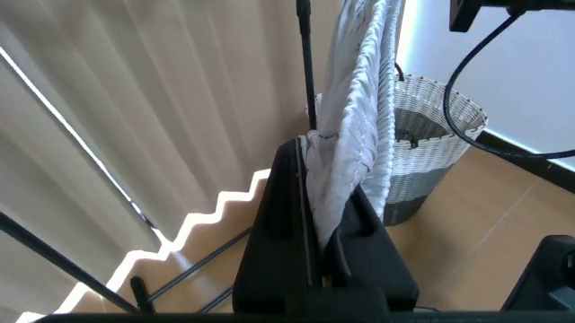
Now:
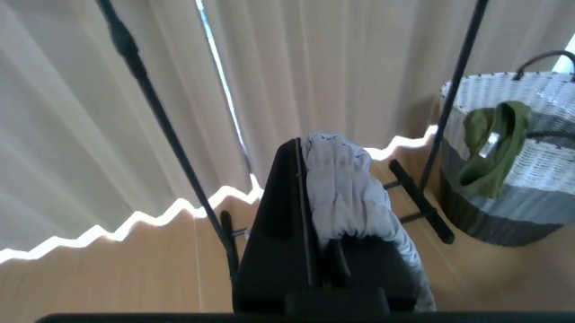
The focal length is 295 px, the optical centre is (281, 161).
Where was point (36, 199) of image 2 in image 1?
out of view
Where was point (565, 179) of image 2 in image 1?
[412, 163]
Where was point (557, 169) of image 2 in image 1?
[404, 157]
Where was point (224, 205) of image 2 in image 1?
[134, 271]
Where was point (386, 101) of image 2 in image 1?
[266, 126]
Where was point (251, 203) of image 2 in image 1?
[164, 259]
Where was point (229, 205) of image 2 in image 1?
[140, 269]
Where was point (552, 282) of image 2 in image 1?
[434, 243]
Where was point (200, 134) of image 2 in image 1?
[81, 208]
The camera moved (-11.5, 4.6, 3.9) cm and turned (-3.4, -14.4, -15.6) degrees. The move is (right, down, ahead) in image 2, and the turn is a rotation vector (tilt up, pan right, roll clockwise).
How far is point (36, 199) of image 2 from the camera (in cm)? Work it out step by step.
In image 1: out of view, so can't triangulate
Depth ~ 100.1 cm
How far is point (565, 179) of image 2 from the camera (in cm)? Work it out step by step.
In image 1: (412, 163)
Lens distortion: too large to triangulate
Depth ~ 70.0 cm
